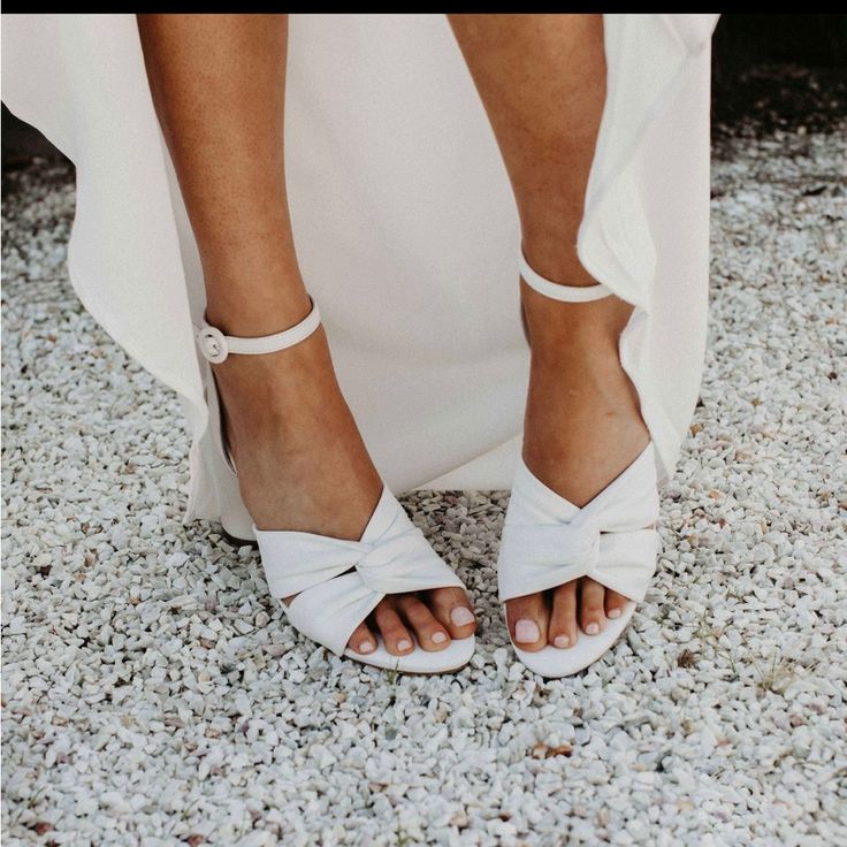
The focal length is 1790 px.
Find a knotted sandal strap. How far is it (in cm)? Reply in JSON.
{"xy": [365, 579], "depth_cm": 104.7}
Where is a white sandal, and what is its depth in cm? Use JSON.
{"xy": [580, 532], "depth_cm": 102.6}
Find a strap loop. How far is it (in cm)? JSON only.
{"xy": [256, 345], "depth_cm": 102.3}
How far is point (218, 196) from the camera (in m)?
0.991
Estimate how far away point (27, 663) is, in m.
1.067
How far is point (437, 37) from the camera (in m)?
1.068
